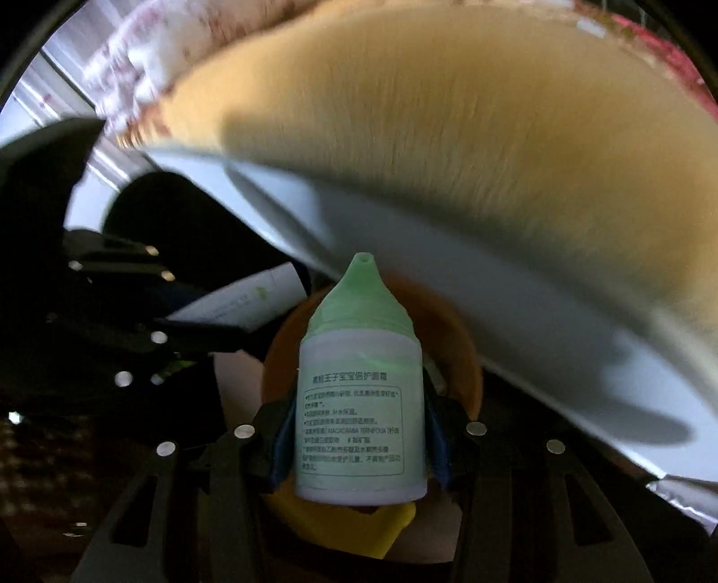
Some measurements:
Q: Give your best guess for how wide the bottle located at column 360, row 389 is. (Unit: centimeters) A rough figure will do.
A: 4
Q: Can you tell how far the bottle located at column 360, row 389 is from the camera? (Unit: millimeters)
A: 83
